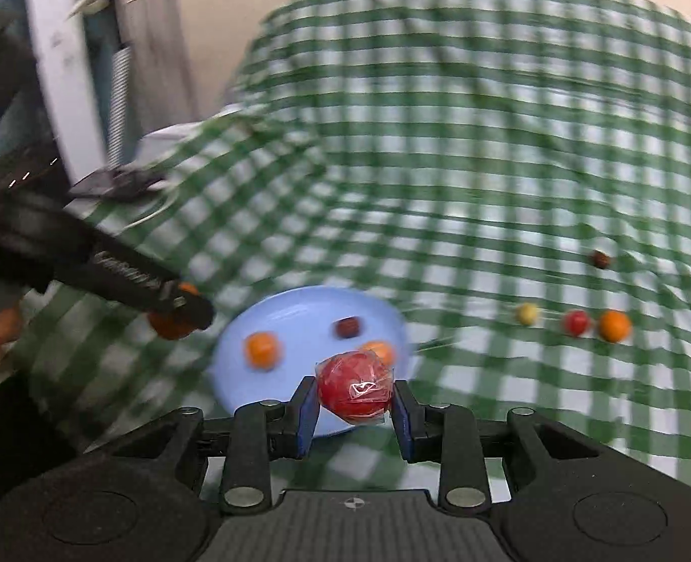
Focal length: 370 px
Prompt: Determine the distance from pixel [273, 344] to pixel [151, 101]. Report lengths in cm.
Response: 85.7 cm

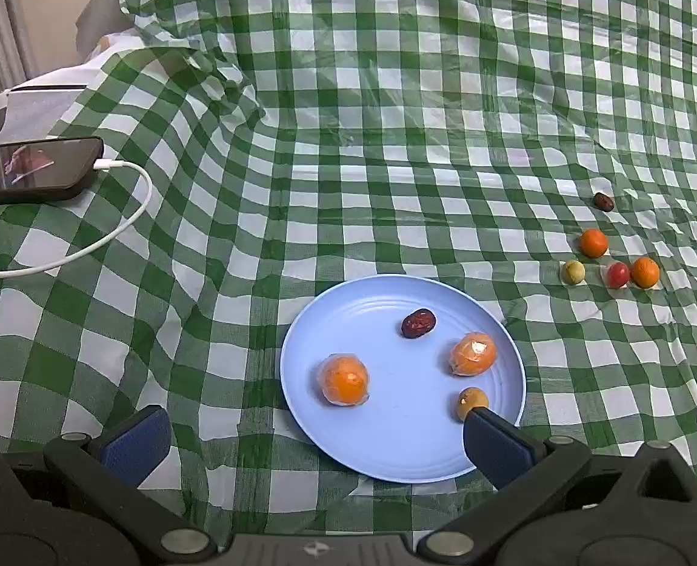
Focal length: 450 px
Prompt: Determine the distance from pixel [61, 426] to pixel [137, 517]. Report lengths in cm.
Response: 16.9 cm

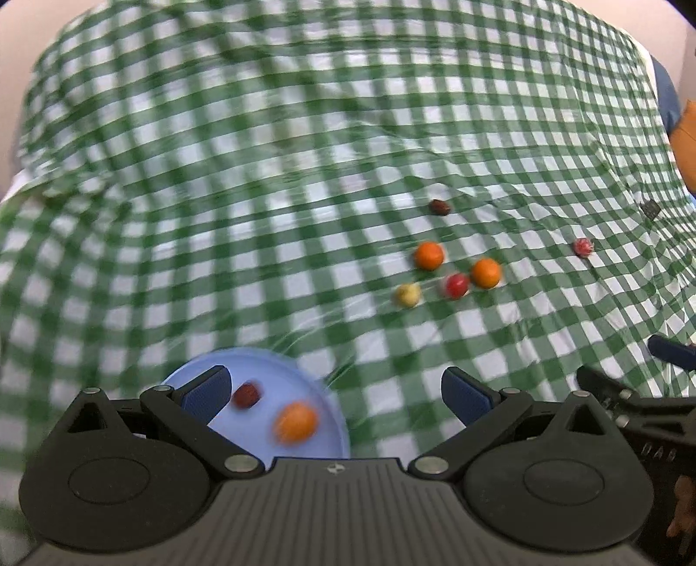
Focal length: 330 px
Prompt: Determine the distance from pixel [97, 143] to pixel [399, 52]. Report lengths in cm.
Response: 53.8 cm

